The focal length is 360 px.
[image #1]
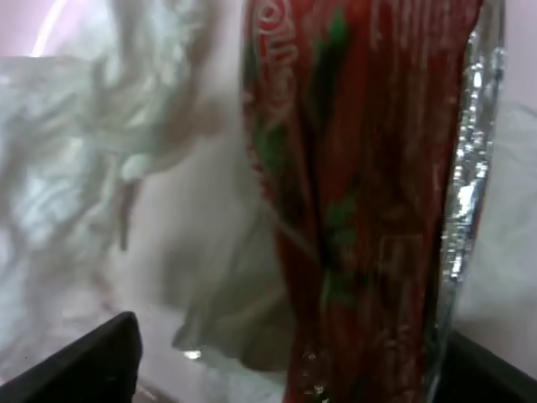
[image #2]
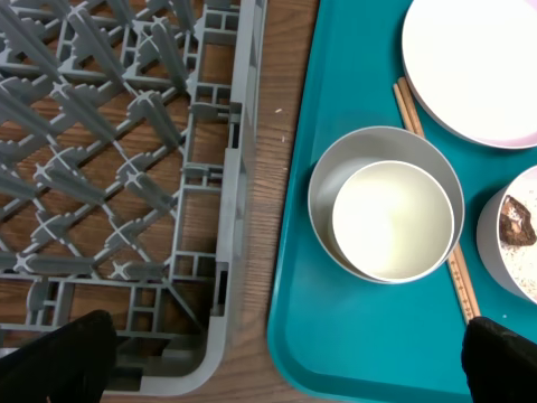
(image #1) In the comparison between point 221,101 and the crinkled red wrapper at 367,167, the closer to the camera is the crinkled red wrapper at 367,167.
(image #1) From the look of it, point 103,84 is 10.2 cm from the camera.
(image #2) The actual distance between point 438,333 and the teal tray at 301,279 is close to 12.3 cm.
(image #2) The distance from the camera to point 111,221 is 29.4 cm.
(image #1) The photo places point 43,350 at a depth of 10.7 cm.
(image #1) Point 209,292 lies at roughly 10.5 cm from the camera.
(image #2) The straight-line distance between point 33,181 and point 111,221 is 7.6 cm.
